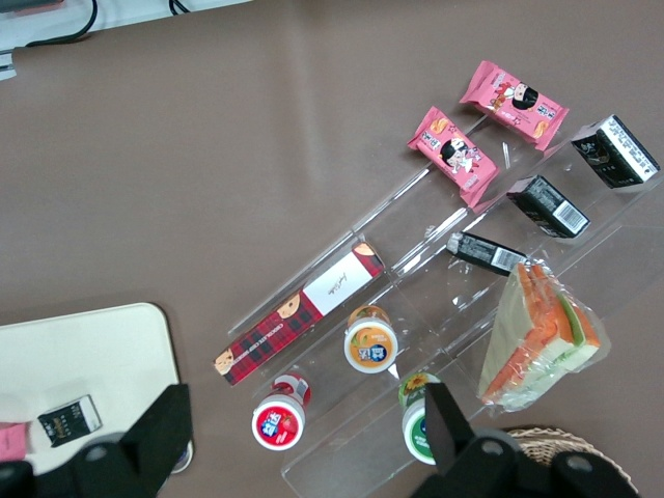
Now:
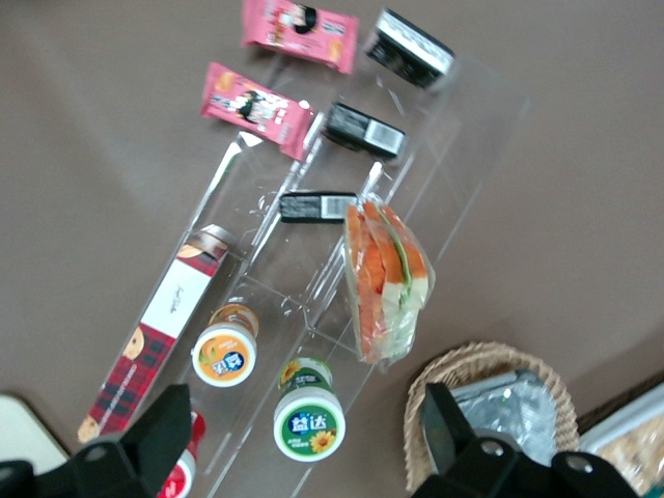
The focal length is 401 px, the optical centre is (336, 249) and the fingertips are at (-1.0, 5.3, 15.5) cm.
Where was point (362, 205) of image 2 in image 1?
[530, 267]
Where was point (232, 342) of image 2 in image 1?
[383, 337]
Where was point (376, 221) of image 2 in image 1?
[547, 284]
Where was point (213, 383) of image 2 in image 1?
[353, 364]
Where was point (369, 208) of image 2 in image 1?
[538, 271]
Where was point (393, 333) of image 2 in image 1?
[525, 385]
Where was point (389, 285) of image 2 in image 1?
[560, 341]
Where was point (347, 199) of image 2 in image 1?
[518, 257]
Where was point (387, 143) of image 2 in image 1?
[571, 224]
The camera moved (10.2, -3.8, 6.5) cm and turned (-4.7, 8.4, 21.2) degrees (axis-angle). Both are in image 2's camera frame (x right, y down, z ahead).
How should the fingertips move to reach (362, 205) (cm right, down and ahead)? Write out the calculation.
In image 1: (530, 267)
Lens distortion: small
Corrected for the turn = (530, 267) rotated by (4.7, -8.4, -21.2) degrees = (452, 177)
Disparity in x = 452 - 362 = 90 px
Pixels from centre = 452 - 336 = 116 px
Depth = (focal length · move right - pixels from centre · move ahead) / disparity = (401 · 10.2 - 116 · 6.5) / 90 = (4090.2 - 754) / 90 = 3336.2 / 90 = 37.1 cm
Right of the camera = (x - centre x) · depth / focal length = (362 - 336) · 37.1 / 401 = 2.4 cm
Down from the camera = (y - centre y) · depth / focal length = (205 - 249) · 37.1 / 401 = -4.1 cm
Offset = (right, down, depth) - fingertips = (2.4, -4.1, 37.1) - (-1.0, 5.3, 15.5) = (3.4, -9.4, 21.6) cm
If I closed now, would that point be between the fingertips? no
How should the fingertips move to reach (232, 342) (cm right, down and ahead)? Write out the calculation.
In image 1: (383, 337)
Lens distortion: small
Corrected for the turn = (383, 337) rotated by (4.7, -8.4, -21.2) degrees = (347, 291)
Disparity in x = 347 - 232 = 115 px
Pixels from centre = 347 - 336 = 11 px
Depth = (focal length · move right - pixels from centre · move ahead) / disparity = (401 · 10.2 - 11 · 6.5) / 115 = (4090.2 - 71.5) / 115 = 4018.7 / 115 = 34.9 cm
Right of the camera = (x - centre x) · depth / focal length = (232 - 336) · 34.9 / 401 = -9.1 cm
Down from the camera = (y - centre y) · depth / focal length = (342 - 249) · 34.9 / 401 = 8.1 cm
Offset = (right, down, depth) - fingertips = (-9.1, 8.1, 34.9) - (-1.0, 5.3, 15.5) = (-8.1, 2.8, 19.4) cm
If I closed now, would that point be between the fingertips? no
